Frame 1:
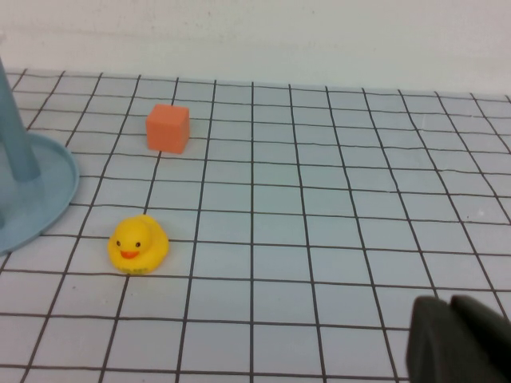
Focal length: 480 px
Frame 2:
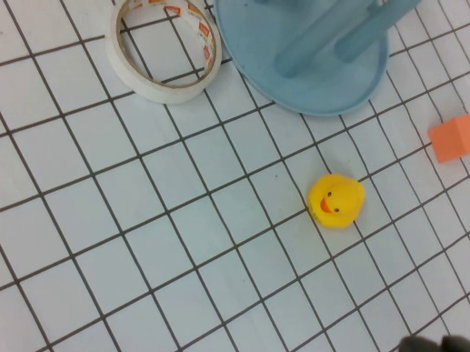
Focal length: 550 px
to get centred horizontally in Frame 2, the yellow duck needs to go left.
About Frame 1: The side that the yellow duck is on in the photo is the left.
